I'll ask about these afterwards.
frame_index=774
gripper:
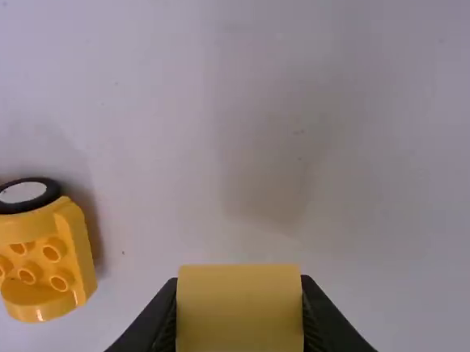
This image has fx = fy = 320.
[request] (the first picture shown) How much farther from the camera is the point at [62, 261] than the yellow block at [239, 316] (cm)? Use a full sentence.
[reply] The depth of the point at [62, 261] exceeds that of the yellow block at [239, 316] by 5.8cm.
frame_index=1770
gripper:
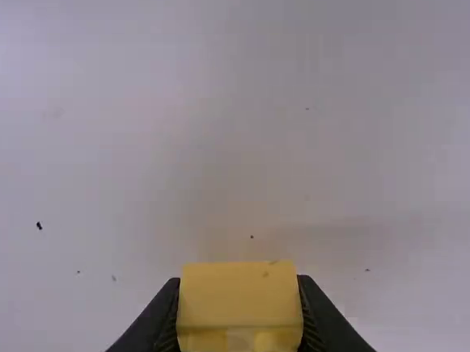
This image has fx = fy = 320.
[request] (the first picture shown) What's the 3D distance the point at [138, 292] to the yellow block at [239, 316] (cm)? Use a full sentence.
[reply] A straight line from the point at [138, 292] to the yellow block at [239, 316] would be 10.5cm long.
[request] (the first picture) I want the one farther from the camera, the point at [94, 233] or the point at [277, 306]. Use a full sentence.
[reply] From the camera's viewpoint, the farther of the point at [94, 233] and the point at [277, 306] is the point at [94, 233].
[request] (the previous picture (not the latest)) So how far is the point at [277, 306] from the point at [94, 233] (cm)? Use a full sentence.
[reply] The distance of the point at [277, 306] from the point at [94, 233] is about 10.8cm.
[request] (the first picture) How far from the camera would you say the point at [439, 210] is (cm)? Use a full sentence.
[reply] In camera coordinates, the point at [439, 210] has a depth of 11.1cm.
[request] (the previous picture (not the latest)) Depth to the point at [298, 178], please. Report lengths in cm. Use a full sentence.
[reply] The range from the camera to the point at [298, 178] is 11.7cm.
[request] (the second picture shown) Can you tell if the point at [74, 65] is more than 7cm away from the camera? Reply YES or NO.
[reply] YES.
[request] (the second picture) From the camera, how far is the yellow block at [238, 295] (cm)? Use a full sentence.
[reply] The yellow block at [238, 295] is at a depth of 8.3cm.
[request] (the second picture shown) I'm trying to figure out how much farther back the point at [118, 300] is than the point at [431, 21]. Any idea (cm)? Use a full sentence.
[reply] The distance from the camera to the point at [118, 300] exceeds that to the point at [431, 21] by 4.4cm.
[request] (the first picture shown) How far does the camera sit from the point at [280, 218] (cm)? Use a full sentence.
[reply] The point at [280, 218] sits 12.6cm from the camera.
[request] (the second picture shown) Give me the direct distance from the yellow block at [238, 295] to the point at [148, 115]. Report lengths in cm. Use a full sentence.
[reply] As the crow flies, the yellow block at [238, 295] to the point at [148, 115] is 5.9cm.
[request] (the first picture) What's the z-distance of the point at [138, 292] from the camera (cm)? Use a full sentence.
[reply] The distance from the camera to the point at [138, 292] is 16.3cm.
